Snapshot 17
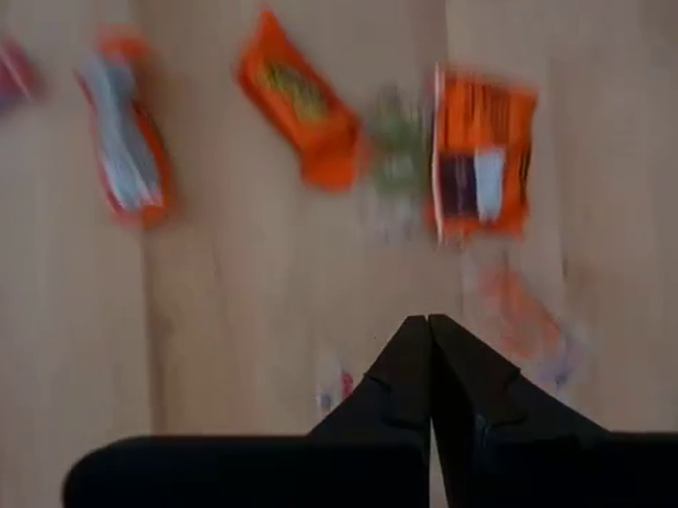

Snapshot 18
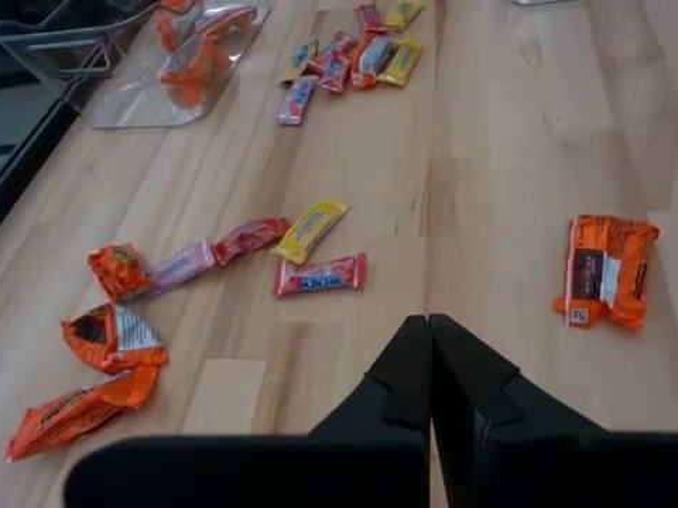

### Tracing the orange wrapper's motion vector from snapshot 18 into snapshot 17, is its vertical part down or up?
up

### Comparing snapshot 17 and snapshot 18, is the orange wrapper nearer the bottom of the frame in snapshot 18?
yes

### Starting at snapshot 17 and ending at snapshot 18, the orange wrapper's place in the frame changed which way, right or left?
left

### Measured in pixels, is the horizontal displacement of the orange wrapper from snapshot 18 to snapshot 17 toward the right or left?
right

